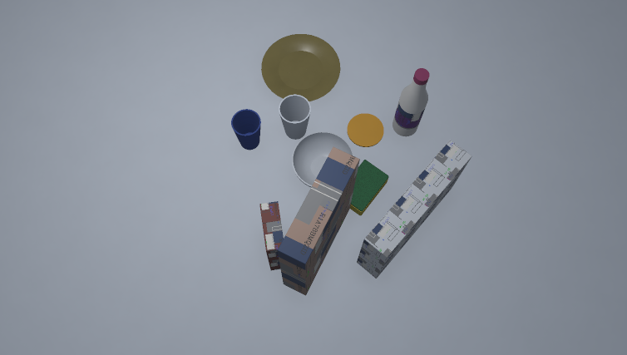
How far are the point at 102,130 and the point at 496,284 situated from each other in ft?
3.149

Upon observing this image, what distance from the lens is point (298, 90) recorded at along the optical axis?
147.2 cm

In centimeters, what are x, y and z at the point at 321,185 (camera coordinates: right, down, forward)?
(1.4, 1.5, 107.9)

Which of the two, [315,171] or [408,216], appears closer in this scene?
[408,216]

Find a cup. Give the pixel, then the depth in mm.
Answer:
(245, 126), 1405 mm

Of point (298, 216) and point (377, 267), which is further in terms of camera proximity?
point (377, 267)

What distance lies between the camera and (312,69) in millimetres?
1495

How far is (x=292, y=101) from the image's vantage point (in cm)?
137.2

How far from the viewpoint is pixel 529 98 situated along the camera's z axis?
4.843ft

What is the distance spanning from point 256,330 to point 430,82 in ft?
2.350

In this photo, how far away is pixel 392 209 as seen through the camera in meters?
1.170

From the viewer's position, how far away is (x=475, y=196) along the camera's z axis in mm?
1383

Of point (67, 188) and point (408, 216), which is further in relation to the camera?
point (67, 188)

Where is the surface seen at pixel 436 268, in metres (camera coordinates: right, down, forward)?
(0.266, 0.198, 1.322)

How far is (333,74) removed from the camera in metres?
1.480

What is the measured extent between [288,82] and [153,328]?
0.644m

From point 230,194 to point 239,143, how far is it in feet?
0.415

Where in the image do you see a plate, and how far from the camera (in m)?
(300, 66), 1.497 m

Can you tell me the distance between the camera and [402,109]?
4.368 ft

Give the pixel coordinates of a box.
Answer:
[272, 232]
